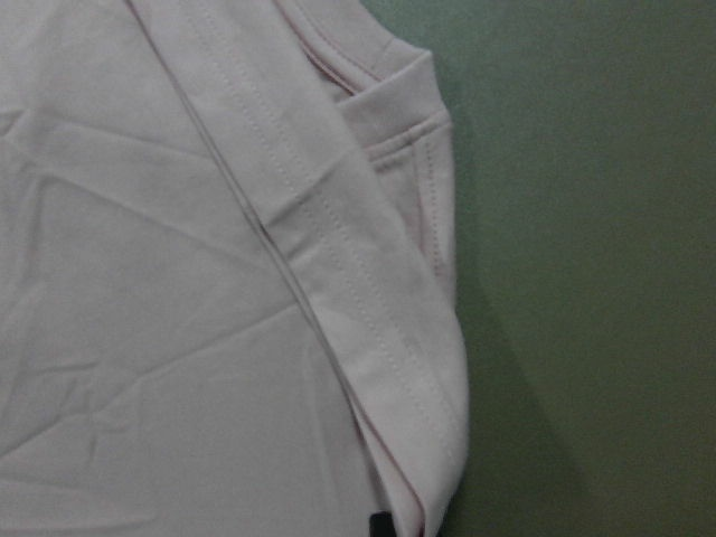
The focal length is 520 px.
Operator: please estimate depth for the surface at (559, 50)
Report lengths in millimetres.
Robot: In camera coordinates, the surface at (559, 50) has a depth of 164 millimeters.
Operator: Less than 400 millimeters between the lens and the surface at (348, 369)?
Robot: yes
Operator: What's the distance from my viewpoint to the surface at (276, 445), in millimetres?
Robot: The surface at (276, 445) has a depth from the camera of 157 millimeters.
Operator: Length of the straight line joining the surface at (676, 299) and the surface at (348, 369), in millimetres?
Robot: The surface at (348, 369) lies at a distance from the surface at (676, 299) of about 101 millimeters.
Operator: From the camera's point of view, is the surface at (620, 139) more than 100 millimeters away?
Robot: yes
